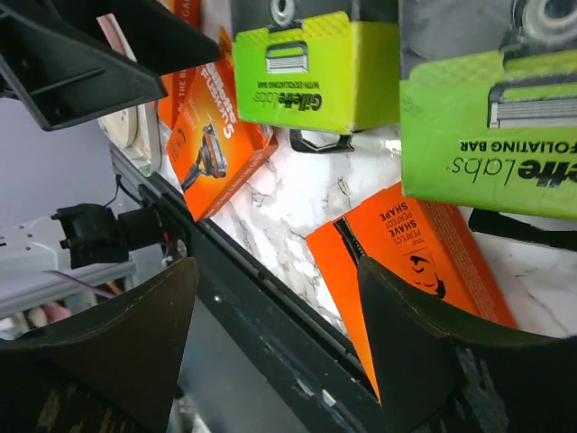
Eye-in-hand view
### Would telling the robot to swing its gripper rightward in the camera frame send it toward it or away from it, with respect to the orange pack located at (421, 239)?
toward it

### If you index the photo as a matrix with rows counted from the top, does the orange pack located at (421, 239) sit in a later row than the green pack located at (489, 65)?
yes

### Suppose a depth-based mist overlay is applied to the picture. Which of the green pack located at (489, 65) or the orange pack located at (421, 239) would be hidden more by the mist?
the orange pack

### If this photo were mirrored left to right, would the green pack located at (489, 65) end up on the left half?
yes

